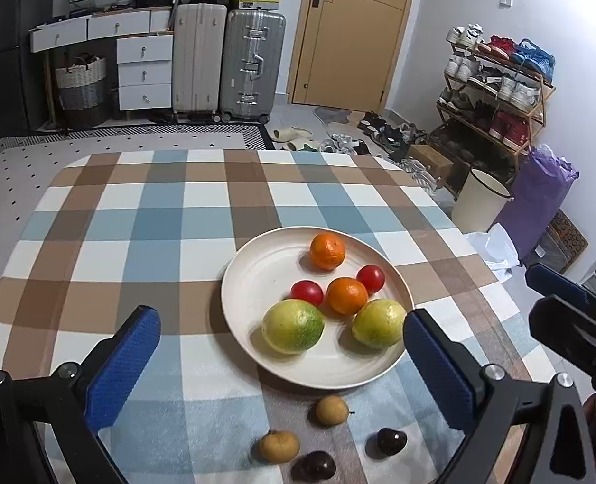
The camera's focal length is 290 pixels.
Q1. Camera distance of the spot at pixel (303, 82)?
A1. 8.2 ft

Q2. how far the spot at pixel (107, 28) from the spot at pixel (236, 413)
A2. 7.3 ft

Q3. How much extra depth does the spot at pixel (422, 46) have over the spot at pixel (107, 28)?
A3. 3.3 ft

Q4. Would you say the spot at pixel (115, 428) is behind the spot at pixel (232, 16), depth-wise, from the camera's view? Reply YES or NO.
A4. NO

